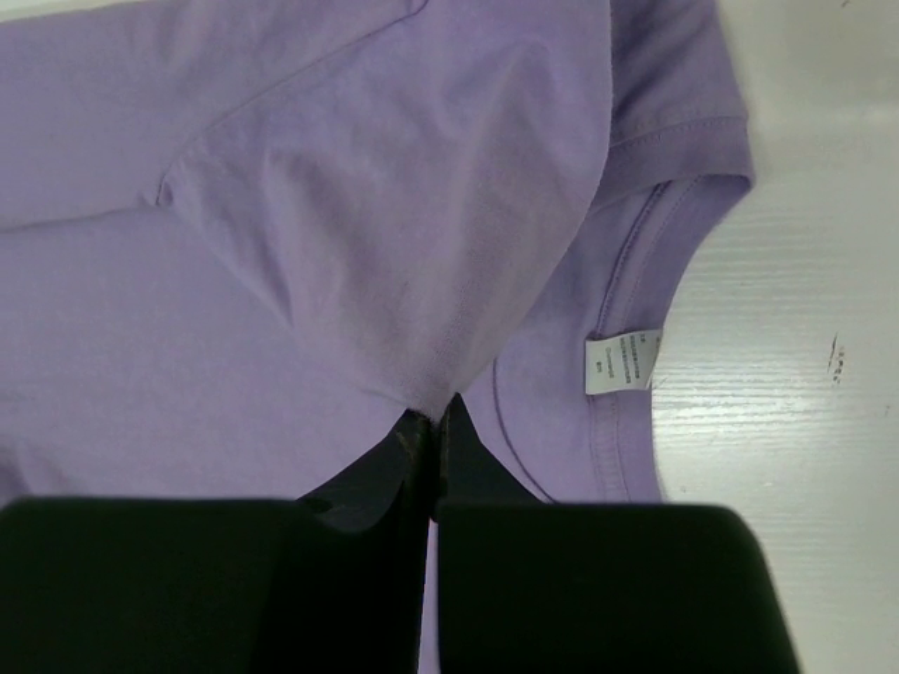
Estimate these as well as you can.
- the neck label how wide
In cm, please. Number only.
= 3.0
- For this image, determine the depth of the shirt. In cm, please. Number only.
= 23.3
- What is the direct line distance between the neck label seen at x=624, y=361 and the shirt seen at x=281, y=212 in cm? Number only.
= 15.9
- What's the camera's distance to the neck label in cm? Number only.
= 23.5
